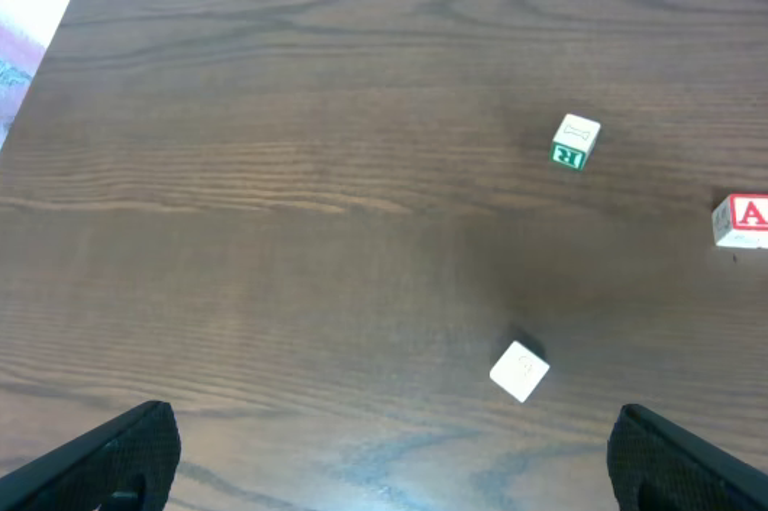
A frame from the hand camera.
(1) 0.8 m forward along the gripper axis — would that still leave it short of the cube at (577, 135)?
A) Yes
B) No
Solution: B
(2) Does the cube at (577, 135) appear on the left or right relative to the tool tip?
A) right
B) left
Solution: A
